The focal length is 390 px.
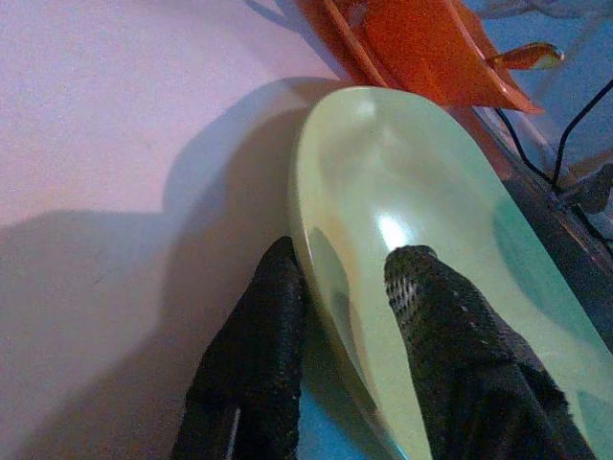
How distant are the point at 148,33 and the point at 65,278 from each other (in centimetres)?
9.3

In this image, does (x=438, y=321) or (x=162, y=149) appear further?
(x=162, y=149)

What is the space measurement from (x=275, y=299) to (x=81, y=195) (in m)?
0.05

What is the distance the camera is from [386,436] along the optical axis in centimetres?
8.3

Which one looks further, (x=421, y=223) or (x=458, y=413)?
(x=421, y=223)

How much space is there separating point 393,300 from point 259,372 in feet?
0.14

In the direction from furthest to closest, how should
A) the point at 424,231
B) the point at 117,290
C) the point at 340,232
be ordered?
the point at 424,231 → the point at 340,232 → the point at 117,290

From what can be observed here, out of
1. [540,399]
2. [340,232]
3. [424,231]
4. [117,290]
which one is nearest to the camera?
[540,399]

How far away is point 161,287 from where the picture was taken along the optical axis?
89 millimetres

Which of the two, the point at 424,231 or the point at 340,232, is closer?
the point at 340,232

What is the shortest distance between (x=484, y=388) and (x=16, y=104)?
111mm

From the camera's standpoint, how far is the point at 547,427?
5.6 cm

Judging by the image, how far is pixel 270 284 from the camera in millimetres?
78

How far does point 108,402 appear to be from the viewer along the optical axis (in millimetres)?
72

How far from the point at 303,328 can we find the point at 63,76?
8.9 cm

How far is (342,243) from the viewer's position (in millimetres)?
127

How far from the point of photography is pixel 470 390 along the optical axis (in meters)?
0.06

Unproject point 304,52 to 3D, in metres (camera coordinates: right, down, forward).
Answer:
(-0.002, -0.094, 0.203)

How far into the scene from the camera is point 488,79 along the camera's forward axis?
0.797 feet

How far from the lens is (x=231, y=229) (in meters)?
0.11

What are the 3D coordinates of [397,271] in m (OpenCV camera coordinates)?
(0.021, 0.009, 0.091)

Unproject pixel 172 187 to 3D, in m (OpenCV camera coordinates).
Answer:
(-0.036, -0.012, 0.105)

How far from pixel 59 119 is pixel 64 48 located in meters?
0.03
